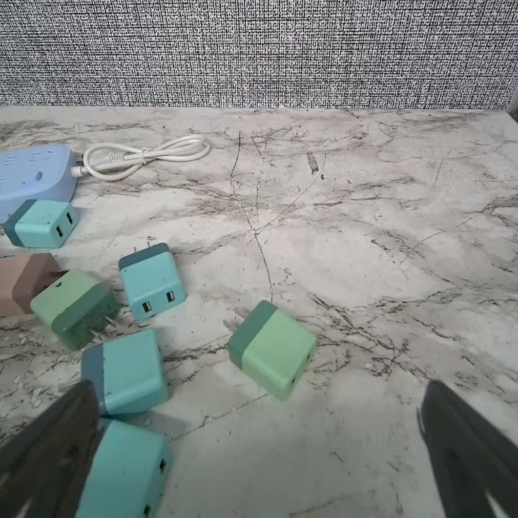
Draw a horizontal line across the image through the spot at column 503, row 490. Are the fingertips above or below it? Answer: above
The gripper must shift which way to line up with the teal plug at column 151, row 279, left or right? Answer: left
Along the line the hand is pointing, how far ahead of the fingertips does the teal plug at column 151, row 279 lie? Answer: around 13.9 centimetres
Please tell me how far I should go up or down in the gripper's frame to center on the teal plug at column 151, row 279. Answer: down 6.5 centimetres
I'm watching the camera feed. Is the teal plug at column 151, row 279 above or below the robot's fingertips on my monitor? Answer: above
